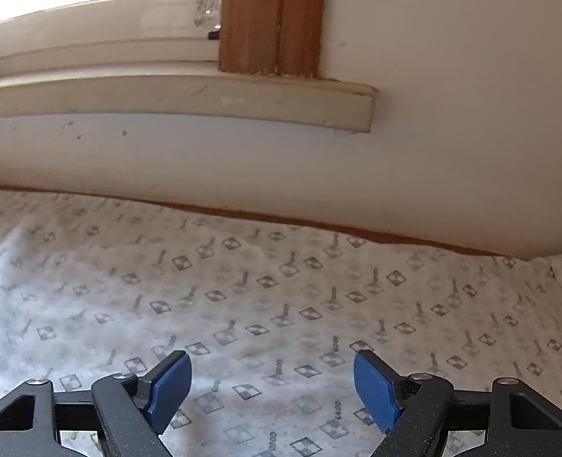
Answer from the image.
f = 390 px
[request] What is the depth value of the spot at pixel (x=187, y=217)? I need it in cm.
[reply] 28.2
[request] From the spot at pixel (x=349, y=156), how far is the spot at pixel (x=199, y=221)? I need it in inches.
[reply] 4.6
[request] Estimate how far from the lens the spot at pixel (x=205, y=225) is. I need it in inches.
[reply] 10.7
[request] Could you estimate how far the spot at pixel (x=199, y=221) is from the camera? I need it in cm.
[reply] 27.8
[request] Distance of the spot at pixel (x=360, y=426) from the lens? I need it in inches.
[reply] 5.6
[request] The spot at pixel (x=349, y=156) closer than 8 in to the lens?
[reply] no
